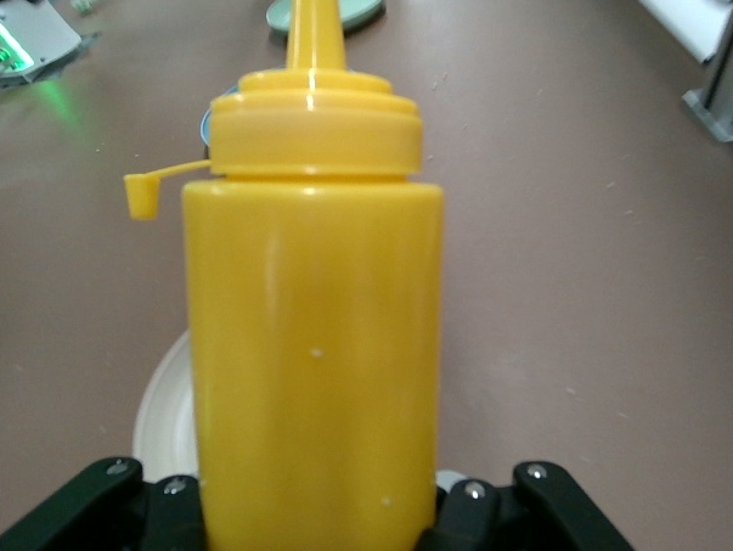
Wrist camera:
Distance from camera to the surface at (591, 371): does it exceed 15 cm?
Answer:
yes
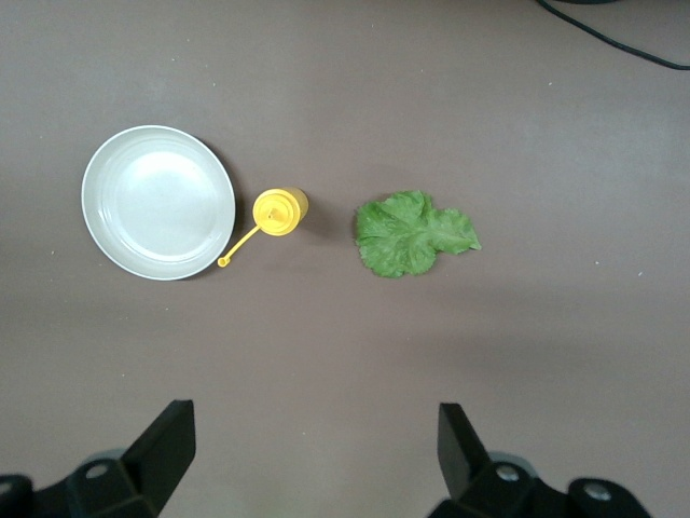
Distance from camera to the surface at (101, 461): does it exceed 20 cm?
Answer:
no
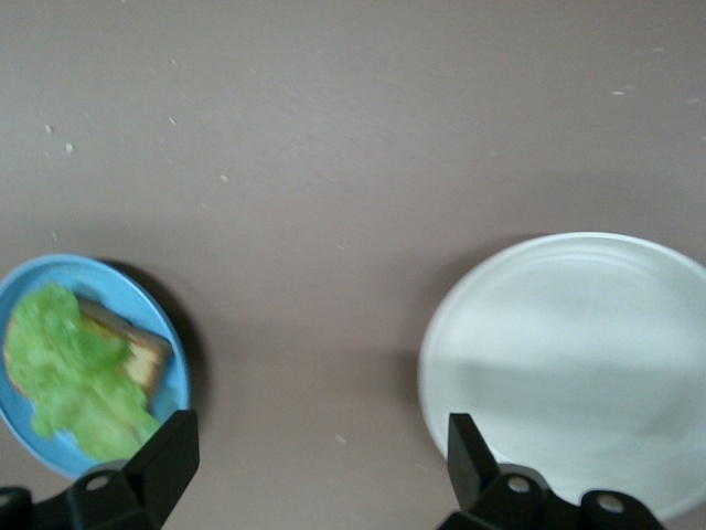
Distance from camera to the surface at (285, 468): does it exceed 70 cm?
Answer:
no
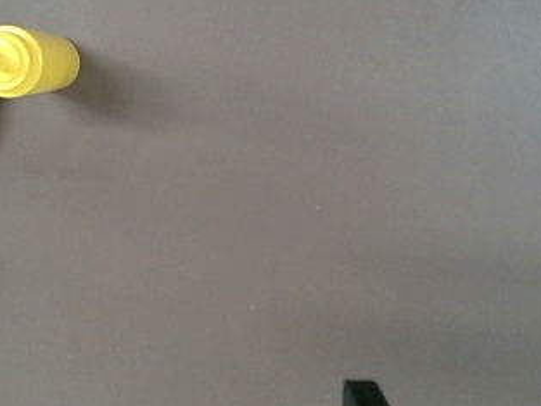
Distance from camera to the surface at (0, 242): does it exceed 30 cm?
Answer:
yes
